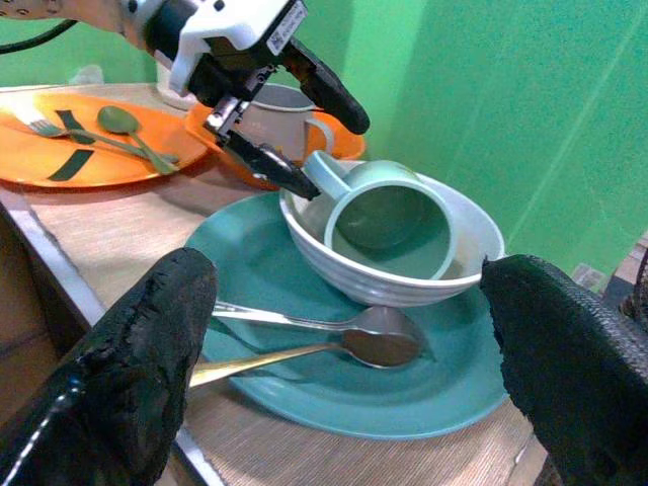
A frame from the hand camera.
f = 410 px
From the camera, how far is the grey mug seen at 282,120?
Approx. 39.3 cm.
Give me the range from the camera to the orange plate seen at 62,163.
Approx. 39.0 cm.
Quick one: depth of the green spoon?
Approx. 46.6 cm.
